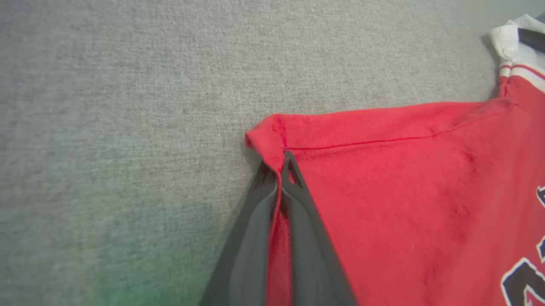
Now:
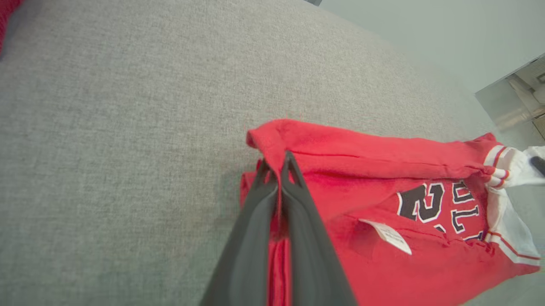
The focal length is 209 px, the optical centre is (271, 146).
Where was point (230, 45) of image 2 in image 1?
[222, 56]
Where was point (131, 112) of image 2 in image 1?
[55, 293]
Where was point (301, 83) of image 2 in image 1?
[355, 101]
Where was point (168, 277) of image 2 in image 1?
out of view
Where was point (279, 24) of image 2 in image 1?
out of view
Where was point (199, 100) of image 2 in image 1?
[182, 212]
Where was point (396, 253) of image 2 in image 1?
out of view
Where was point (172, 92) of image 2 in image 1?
[125, 212]
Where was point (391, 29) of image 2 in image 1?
out of view
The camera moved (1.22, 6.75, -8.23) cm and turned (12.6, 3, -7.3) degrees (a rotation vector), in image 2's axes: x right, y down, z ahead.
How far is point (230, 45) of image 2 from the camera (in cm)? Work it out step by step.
In image 1: (222, 56)
Lens distortion: small
Without the rotation = (222, 56) rotated by (-12.6, -3, 7.3) degrees = (223, 100)
Shift in y = 100 - 45 = 55 px
Pixels from centre = 100 - 146 = -46 px
Depth = (focal length · move down - pixels from centre · move ahead) / shift = (209 · 6.75 - (-46) · (-8.23)) / 55 = (1410.75 - 378.58) / 55 = 1032.17 / 55 = 18.8 cm
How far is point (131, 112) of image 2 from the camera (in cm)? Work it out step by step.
In image 1: (55, 293)
Lens distortion: too large to triangulate
Depth ≈ 12.6 cm
